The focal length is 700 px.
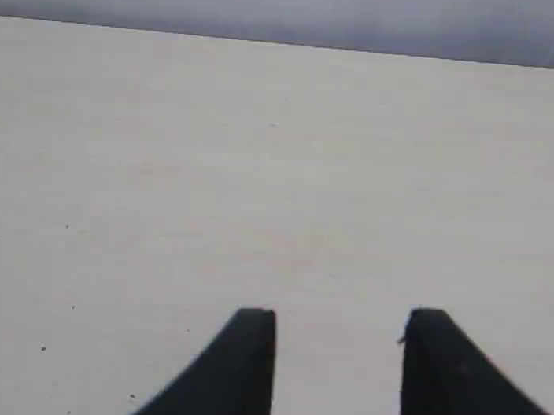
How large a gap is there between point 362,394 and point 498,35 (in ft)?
1.527

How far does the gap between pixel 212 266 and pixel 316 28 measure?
0.365 meters

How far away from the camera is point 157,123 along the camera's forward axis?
52.7cm

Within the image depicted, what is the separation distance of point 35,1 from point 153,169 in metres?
0.322

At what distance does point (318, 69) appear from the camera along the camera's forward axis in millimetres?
629

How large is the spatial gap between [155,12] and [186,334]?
429 millimetres

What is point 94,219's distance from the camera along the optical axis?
42.6 cm

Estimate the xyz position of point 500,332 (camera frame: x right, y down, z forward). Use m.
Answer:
(0.119, 0.067, 0.369)

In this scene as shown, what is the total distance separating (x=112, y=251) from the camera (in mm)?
404

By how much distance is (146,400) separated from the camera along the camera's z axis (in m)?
0.321

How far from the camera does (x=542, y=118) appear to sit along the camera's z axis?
58.3cm

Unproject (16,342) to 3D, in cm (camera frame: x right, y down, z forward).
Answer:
(-12.2, 6.4, 34.4)

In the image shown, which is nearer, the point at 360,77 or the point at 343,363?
the point at 343,363

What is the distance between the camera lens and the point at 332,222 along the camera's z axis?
0.439 m

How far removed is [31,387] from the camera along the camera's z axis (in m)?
0.323

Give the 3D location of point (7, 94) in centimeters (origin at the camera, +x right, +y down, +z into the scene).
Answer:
(-20.0, -8.4, 54.5)

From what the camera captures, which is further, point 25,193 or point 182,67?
point 182,67

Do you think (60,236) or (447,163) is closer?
(60,236)

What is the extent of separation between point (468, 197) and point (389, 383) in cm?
18.1

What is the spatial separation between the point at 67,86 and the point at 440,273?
0.329 meters

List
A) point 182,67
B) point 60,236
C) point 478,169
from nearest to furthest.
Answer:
point 60,236 < point 478,169 < point 182,67

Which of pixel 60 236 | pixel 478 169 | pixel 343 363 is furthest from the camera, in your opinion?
pixel 478 169

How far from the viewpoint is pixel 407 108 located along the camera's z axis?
0.578 metres
